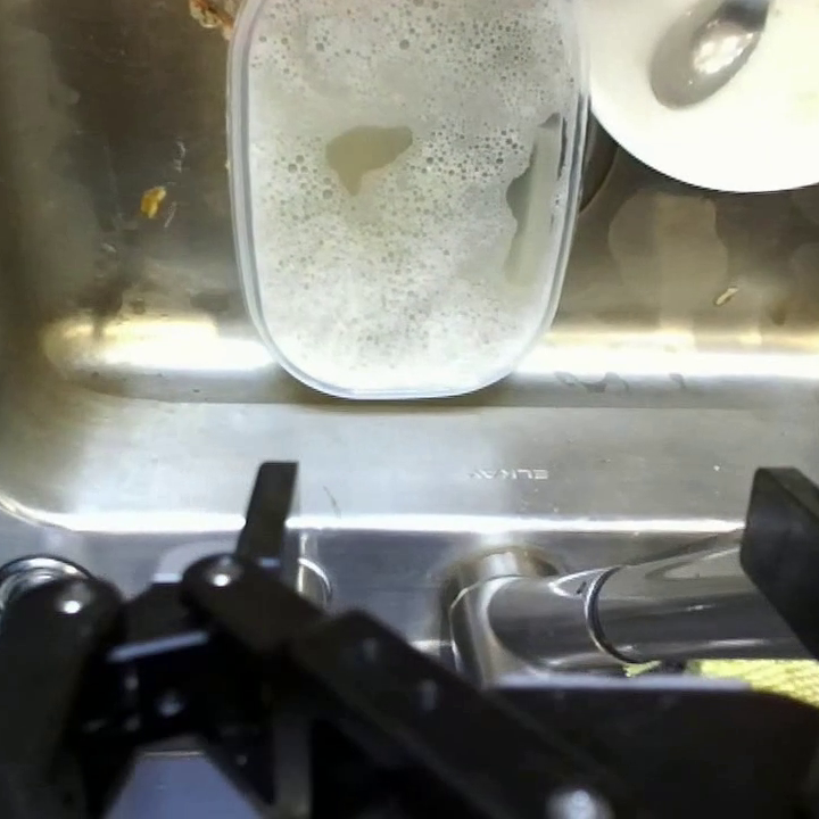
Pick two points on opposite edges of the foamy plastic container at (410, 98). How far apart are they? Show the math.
Physical span ≈ 15.4 cm
Edge pixels: (233, 199), (578, 199)
Span in pixels = 578 − 233 = 345 px
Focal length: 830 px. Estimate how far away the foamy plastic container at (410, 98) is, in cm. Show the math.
Depth = focal length × physical span / span in pixels = 830 × 15.4 / 345 = 37.0 cm
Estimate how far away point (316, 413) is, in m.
0.433
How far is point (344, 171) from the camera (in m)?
0.363
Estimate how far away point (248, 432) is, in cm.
41.7
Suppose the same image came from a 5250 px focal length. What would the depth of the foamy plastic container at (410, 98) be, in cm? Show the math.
Depth = focal length × physical span / span in pixels = 5250 × 15.4 / 345 = 234.3 cm
